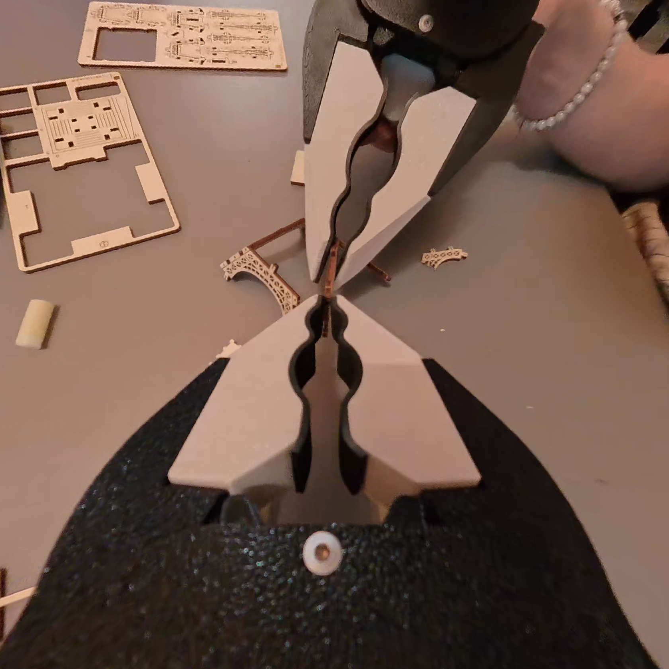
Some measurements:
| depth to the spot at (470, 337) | 20.2 cm |
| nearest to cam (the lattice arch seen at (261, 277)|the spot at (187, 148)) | the lattice arch seen at (261, 277) |
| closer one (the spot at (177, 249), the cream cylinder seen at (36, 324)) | the cream cylinder seen at (36, 324) |
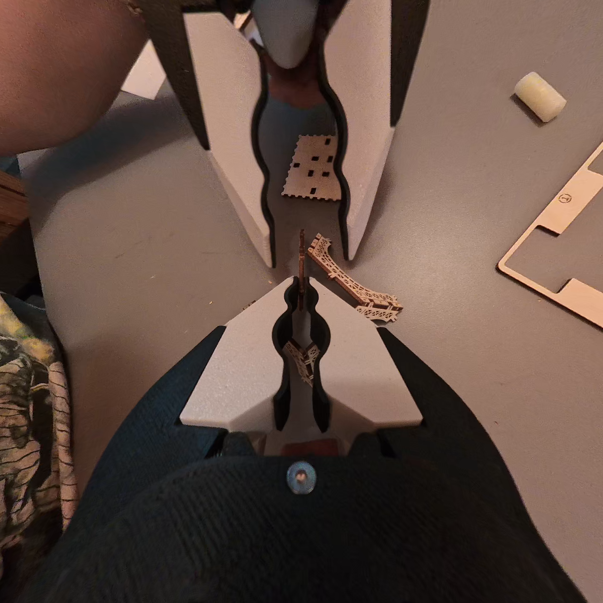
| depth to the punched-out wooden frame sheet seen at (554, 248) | 12.5 cm |
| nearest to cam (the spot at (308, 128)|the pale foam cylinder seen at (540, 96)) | the pale foam cylinder seen at (540, 96) |
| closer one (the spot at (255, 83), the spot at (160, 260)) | the spot at (255, 83) |
